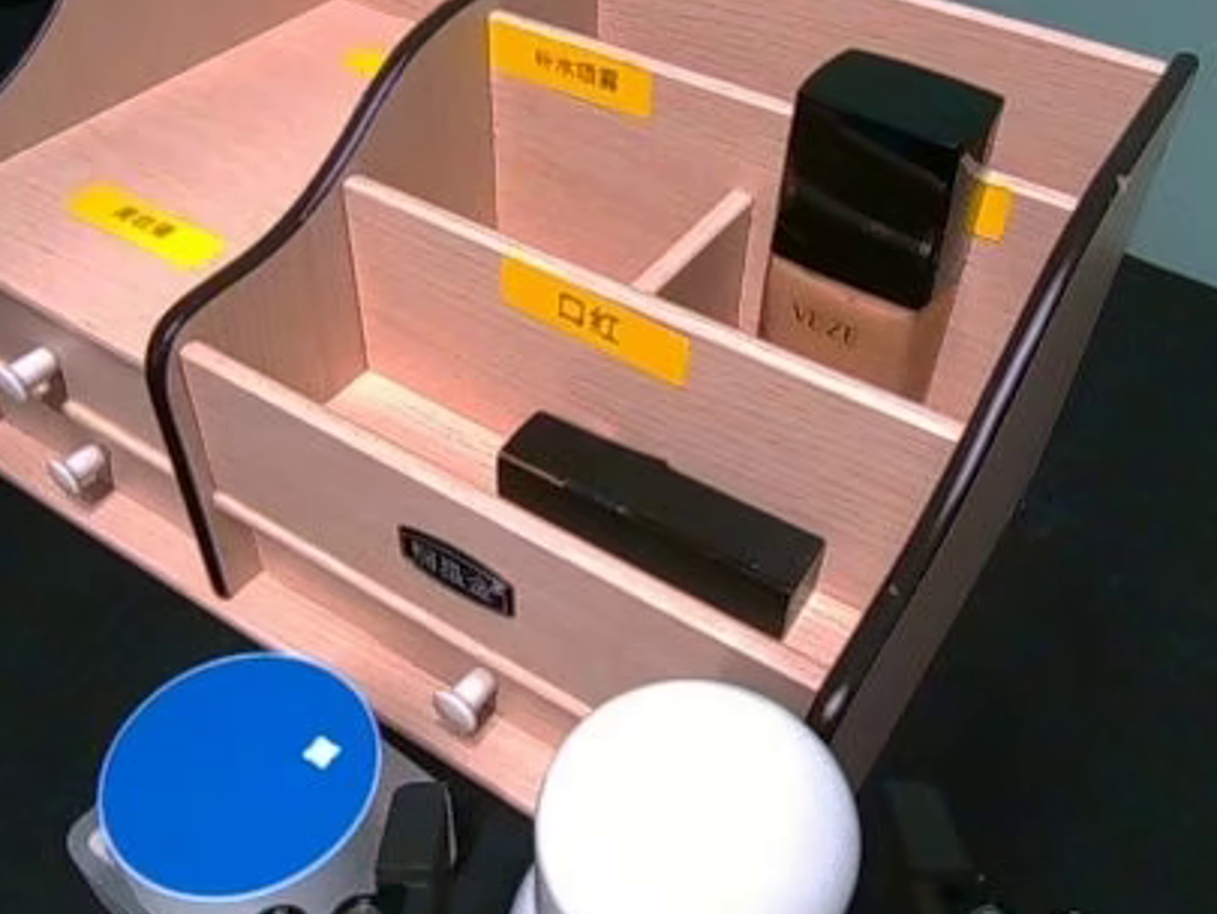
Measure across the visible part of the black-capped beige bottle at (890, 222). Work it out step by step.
True span ≈ 4.1 cm
Edge pixels: (781, 196), (968, 241)
Apparent span = √((968 - 781)² + (241 - 196)²) = 192 px
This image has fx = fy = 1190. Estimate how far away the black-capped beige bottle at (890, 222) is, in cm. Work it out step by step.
Distance = focal length · true span / apparent span = 1190 · 4.1 / 192 = 25.4 cm
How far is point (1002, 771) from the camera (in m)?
0.294
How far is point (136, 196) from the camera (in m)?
0.318
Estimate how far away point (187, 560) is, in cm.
32.8
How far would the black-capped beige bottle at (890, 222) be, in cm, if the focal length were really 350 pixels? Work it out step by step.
Distance = focal length · true span / apparent span = 350 · 4.1 / 192 = 7.5 cm
